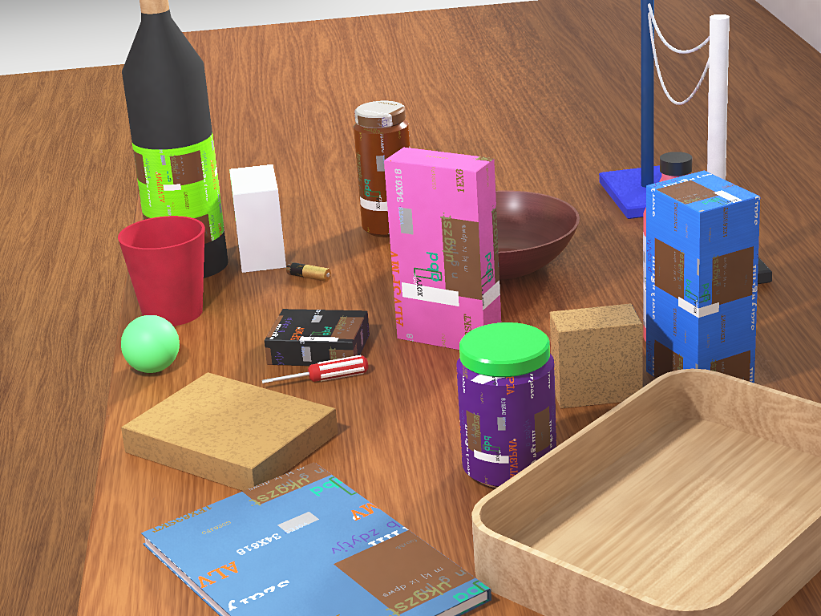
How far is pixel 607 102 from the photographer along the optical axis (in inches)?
88.05

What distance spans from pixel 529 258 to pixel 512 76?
0.77 meters

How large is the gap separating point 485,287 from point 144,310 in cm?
37.4

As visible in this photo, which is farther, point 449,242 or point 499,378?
point 449,242

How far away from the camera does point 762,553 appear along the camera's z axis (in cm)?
121.8

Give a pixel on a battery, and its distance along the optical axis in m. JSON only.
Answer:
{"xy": [309, 271], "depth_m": 1.740}

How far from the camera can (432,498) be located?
4.345 ft

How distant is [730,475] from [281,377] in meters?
0.44

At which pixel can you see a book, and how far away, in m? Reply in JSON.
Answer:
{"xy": [310, 555], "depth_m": 1.240}

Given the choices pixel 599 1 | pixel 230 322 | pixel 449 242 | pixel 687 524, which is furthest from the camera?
pixel 599 1

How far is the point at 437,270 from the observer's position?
154.1 cm

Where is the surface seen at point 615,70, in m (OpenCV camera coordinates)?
(0.305, -0.353, 2.367)

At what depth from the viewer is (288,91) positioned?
2.38 m

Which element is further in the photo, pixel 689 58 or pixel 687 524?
pixel 689 58

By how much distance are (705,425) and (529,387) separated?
0.20m

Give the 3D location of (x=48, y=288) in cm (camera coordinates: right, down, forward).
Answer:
(-92.6, -5.0, 406.3)

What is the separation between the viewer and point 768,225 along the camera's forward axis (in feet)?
5.91

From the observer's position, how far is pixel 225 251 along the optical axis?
5.878 feet

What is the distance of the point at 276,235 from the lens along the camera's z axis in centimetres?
176.2
